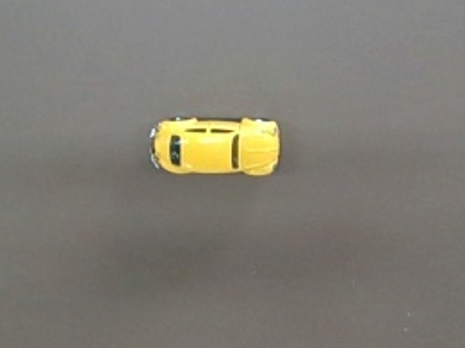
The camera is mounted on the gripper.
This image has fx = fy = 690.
### how wide the car is, in meters? Digits only.
0.046

### What's the depth of the car in this frame, in meters? Digits only.
0.569

### Estimate the actual length of the car. Give it in meters. Digits only.
0.107

